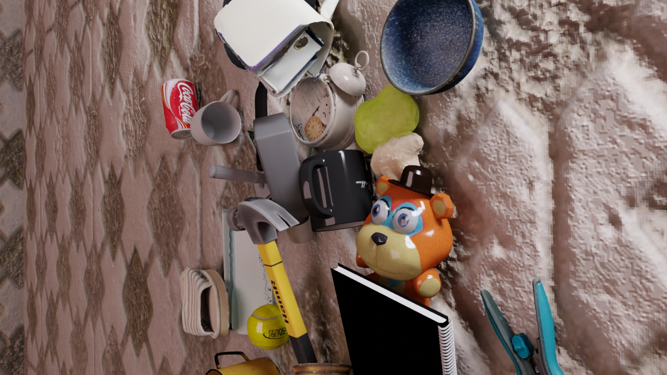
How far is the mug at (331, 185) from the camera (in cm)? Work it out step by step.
Endpoints: (336, 150), (336, 230)
True size ≈ 9.5 cm
Size in the image = 230 - 150 = 80 px
Focal length ≈ 480 px
Distance from the camera = focal length * true size / size in the image = 480 * 9.5 / 80 = 57.0 cm
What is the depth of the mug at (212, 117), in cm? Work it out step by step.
Endpoints: (228, 90), (228, 143)
True size ≈ 9.2 cm
Size in the image = 143 - 90 = 53 px
Distance from the camera = focal length * true size / size in the image = 480 * 9.2 / 53 = 83.3 cm
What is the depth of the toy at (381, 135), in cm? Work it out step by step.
Endpoints: (389, 83), (389, 177)
True size ≈ 10.9 cm
Size in the image = 177 - 83 = 94 px
Distance from the camera = focal length * true size / size in the image = 480 * 10.9 / 94 = 55.7 cm
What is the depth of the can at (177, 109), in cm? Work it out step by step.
Endpoints: (177, 78), (185, 139)
True size ≈ 11.7 cm
Size in the image = sqrt((185 - 177)^2 + (139 - 78)^2) = 62 px
Distance from the camera = focal length * true size / size in the image = 480 * 11.7 / 62 = 90.6 cm
